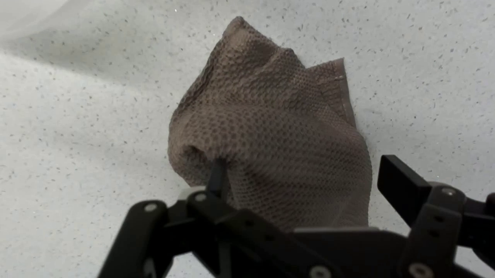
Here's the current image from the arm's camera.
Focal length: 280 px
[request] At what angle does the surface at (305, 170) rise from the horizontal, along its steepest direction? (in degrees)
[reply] 38
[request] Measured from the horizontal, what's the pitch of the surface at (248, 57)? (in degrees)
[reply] 19
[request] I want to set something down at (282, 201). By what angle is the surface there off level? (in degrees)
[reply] 18
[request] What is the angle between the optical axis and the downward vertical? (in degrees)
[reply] 24
